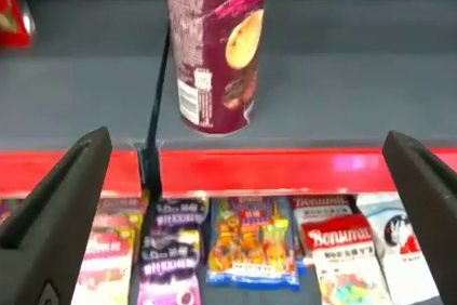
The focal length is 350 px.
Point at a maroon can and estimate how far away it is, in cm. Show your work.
Location: (215, 43)
Edge pixels: (172, 45), (259, 45)
Span in pixels = 259 - 172 = 87 px
Real span: about 6.3 cm
Distance = focal length * real span / span in pixels = 350 * 6.3 / 87 = 25.3 cm
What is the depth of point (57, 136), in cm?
30.4
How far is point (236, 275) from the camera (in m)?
0.60
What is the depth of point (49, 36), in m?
0.41
